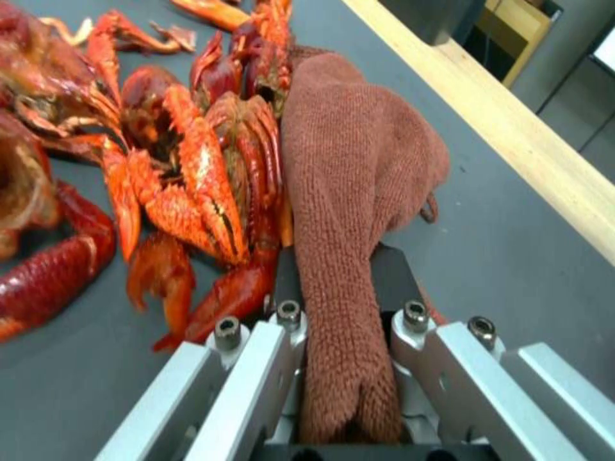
quick check: point [351, 369] or the towel at [352, 191] closer to cam? Answer in a sentence. I'd say point [351, 369].
Which is farther away in this picture, point [439, 250] or point [386, 77]? Answer in a sentence. Point [386, 77] sits farther back.
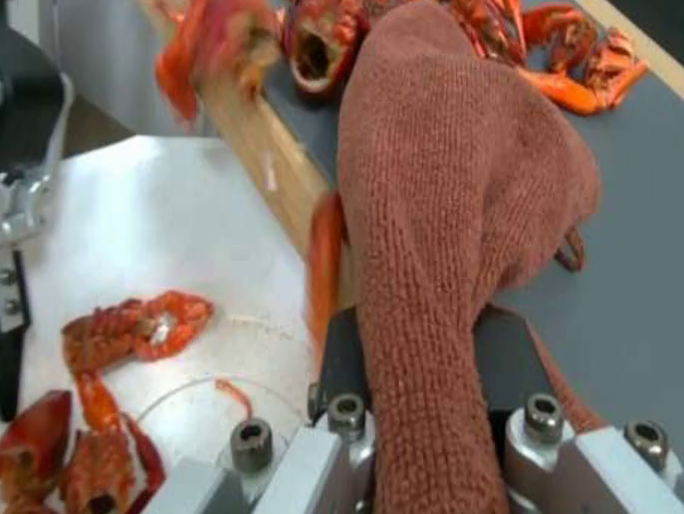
quick check: the lobster shell at [221, 25] or point [430, 223] closer to cam? Answer in a sentence. I'd say point [430, 223].
Which is farther away in this picture, point [494, 33] or point [627, 455]? Answer in a sentence. Point [494, 33] sits farther back.
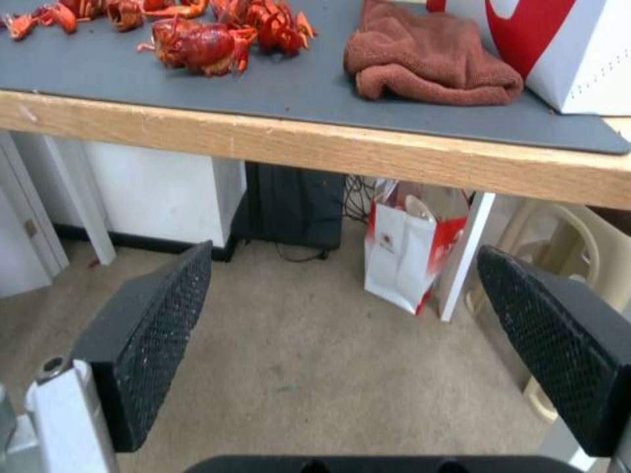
quick check: point [167, 214] or the towel at [431, 55] closer to cam? Answer in a sentence. I'd say the towel at [431, 55].
Which is farther away in this picture, point [429, 428] or the small red-and-white bag at [405, 253]? Answer in a sentence. The small red-and-white bag at [405, 253] sits farther back.
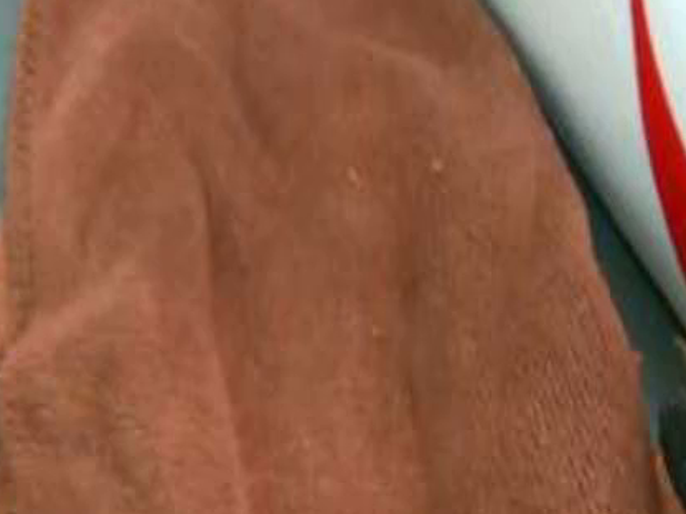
quick check: the towel at [320, 397] or point [418, 98] closer to cam? Answer in a sentence. I'd say the towel at [320, 397].
Which is farther away in this picture, point [51, 424] or point [632, 50]? Answer in a sentence. Point [632, 50] sits farther back.
